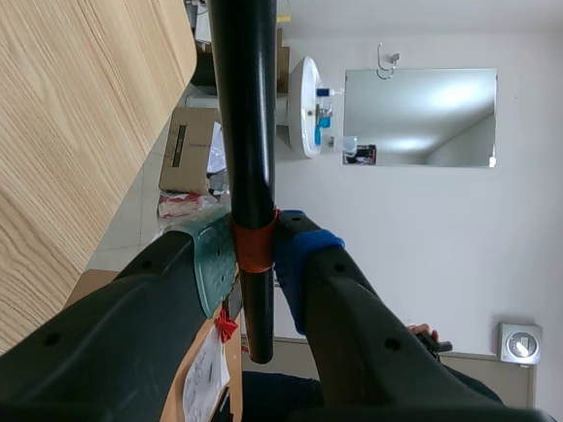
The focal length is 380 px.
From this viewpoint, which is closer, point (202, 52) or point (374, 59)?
point (202, 52)

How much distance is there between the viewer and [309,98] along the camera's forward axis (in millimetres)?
2180

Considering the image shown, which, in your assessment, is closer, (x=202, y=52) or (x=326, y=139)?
(x=202, y=52)

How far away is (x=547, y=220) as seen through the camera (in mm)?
2176

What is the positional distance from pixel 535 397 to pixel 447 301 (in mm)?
754

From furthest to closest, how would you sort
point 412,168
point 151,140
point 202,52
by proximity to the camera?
point 412,168 → point 202,52 → point 151,140

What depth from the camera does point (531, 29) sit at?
84.90 inches

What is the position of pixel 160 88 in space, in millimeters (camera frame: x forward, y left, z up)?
(506, 160, 162)

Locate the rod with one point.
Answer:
(243, 97)

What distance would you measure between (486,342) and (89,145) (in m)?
2.513

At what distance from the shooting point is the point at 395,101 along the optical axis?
7.647 feet

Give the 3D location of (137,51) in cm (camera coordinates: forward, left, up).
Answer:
(44.6, 16.8, 18.7)

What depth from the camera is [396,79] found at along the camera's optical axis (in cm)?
232.7

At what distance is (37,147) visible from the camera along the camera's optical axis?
30.8 cm

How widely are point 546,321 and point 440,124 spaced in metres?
1.325

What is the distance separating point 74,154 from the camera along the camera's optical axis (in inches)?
13.74

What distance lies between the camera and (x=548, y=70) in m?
2.163

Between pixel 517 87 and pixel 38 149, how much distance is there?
2.563 metres
